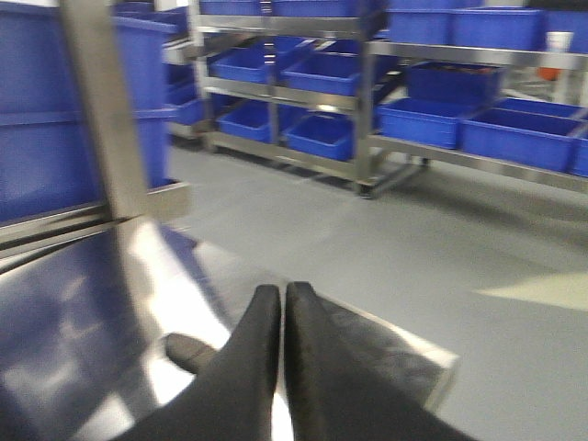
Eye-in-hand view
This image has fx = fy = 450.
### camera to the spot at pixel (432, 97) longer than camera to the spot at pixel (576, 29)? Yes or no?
Yes.

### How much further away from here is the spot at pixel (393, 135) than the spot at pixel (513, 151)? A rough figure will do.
39 cm.

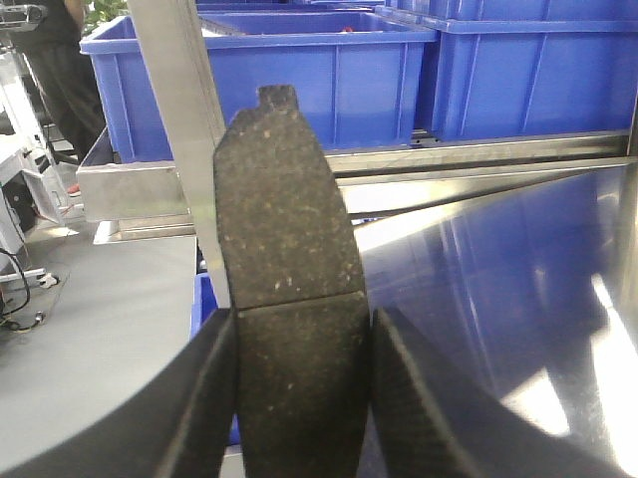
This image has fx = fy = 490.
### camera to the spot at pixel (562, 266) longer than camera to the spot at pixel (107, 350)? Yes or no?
No.

